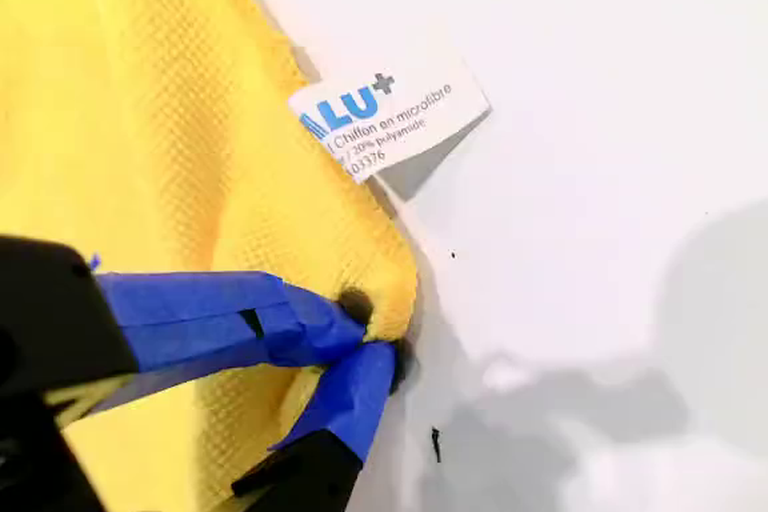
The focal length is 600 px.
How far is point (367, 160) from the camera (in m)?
0.14
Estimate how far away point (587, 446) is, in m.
0.15
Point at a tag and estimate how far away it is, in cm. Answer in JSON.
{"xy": [378, 118], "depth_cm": 14.7}
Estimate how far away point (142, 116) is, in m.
0.16
